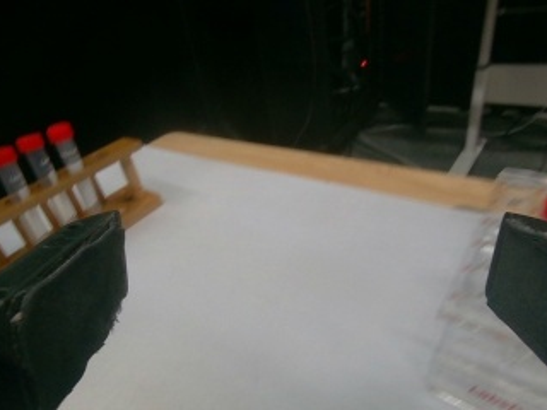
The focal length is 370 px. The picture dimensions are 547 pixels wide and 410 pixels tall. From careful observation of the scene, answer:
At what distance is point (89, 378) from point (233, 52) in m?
1.474

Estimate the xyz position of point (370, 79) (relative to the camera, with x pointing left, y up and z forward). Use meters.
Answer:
(-0.517, 0.675, 1.999)

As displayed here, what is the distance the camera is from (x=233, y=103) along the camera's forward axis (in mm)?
1670

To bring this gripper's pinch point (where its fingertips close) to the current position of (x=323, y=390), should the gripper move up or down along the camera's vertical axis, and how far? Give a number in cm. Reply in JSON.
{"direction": "down", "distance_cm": 11.2}

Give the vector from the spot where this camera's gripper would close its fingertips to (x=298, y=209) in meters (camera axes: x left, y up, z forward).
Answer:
(-0.020, 0.002, 0.297)

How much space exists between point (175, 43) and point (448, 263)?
146.6 centimetres

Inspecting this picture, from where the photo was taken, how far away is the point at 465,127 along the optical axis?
187.2cm

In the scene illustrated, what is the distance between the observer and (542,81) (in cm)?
135.6

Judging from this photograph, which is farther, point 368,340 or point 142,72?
point 142,72

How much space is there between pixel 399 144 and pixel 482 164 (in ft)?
1.321

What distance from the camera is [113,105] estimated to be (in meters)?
1.340

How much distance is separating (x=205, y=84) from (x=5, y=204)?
1.337m

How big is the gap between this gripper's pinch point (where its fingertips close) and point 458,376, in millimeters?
162

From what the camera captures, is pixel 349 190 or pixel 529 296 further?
pixel 349 190

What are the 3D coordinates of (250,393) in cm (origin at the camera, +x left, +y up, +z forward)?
(1.5, -12.4, 24.2)

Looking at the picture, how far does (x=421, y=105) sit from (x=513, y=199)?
1442 mm

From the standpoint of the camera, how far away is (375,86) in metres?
2.039

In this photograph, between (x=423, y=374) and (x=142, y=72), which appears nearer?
(x=423, y=374)

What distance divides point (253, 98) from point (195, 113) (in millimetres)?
267

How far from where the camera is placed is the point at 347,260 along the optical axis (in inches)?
13.03

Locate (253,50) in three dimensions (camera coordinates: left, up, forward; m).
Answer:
(0.080, 0.627, 1.500)

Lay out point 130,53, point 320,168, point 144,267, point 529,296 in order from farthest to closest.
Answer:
point 130,53 > point 320,168 > point 144,267 > point 529,296

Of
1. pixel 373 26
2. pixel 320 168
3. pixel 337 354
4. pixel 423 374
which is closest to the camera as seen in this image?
pixel 423 374

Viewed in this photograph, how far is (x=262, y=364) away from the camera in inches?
10.18

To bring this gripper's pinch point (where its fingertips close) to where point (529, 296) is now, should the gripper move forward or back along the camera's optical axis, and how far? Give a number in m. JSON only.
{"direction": "back", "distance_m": 0.035}

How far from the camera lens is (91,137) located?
4.216ft

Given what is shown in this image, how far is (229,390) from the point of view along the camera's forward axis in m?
0.246
